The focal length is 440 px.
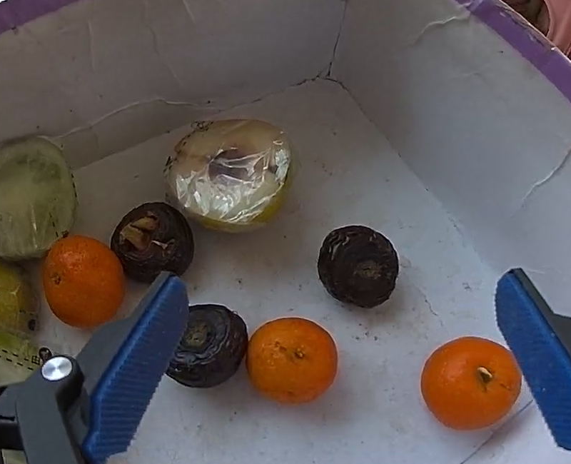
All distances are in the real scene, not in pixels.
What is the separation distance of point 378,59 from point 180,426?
220 mm

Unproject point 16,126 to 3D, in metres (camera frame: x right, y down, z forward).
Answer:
(-0.140, -0.047, 0.191)

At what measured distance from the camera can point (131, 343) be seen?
8.7 cm

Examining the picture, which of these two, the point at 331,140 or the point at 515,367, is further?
the point at 331,140

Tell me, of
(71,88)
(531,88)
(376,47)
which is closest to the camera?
(531,88)

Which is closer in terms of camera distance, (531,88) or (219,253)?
(531,88)

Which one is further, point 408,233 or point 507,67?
point 408,233

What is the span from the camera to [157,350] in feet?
0.32

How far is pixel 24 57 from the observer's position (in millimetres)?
164

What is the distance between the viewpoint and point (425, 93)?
0.719ft

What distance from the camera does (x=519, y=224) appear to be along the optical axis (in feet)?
0.65

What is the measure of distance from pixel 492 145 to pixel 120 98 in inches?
7.65

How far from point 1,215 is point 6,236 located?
0.01 meters

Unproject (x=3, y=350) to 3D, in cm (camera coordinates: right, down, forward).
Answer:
(-11.5, 5.2, 14.8)

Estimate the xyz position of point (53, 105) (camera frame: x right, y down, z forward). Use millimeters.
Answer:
(-121, -59, 196)

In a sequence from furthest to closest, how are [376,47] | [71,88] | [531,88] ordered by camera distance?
1. [376,47]
2. [71,88]
3. [531,88]

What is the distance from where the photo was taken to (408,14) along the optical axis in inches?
7.86

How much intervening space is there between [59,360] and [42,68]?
156mm

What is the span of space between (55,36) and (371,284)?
184 mm

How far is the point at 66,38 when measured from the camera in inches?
6.66

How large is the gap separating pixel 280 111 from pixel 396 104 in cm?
7.2

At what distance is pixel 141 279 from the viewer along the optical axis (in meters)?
0.20

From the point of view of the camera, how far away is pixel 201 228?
22.8 cm
